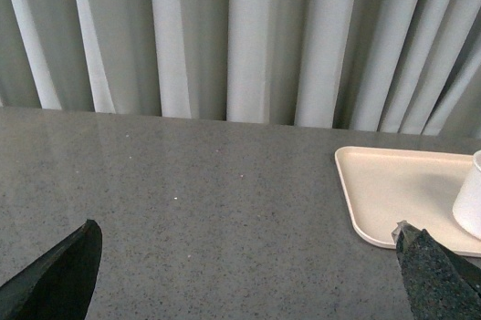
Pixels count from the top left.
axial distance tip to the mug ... 24.8 cm
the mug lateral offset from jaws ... Right: 29.2 cm
